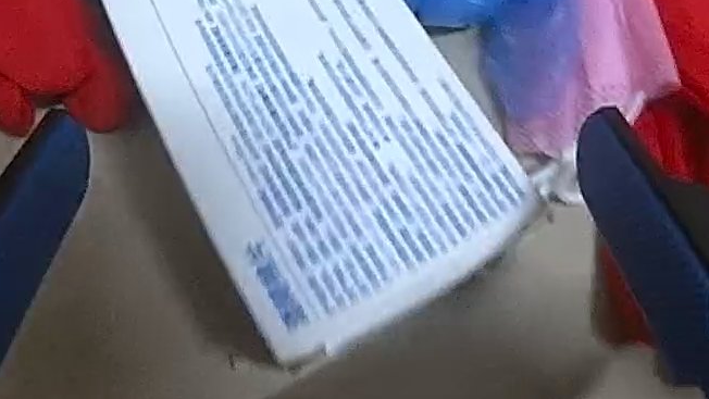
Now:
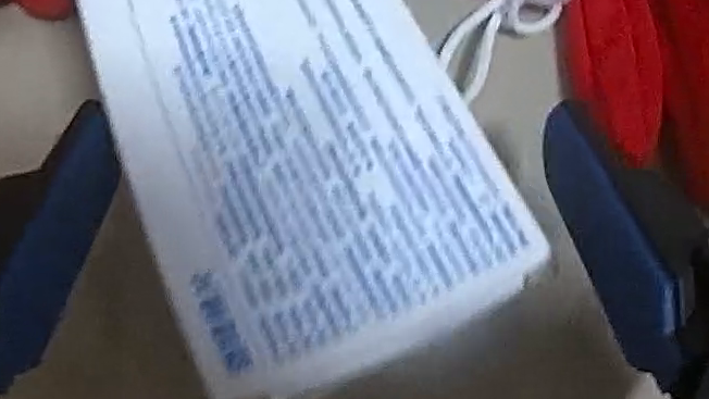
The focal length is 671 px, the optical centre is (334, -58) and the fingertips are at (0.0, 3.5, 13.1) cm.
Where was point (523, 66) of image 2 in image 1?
[564, 234]
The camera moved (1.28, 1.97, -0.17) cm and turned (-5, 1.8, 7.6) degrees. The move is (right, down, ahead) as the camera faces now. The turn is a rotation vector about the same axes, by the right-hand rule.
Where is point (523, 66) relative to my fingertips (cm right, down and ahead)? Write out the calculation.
Same point in image 1: (564, 234)
Lens distortion: too large to triangulate
Depth by eye ≈ 14.2 cm
Right of the camera ≈ 4.2 cm
Down from the camera ≈ 2.7 cm
Offset = (right, down, depth) − fingertips = (4.2, 2.7, 14.2) − (0.0, 3.5, 13.1) = (4.2, -0.8, 1.1) cm
Would closing now pinch that exact spot? maybe
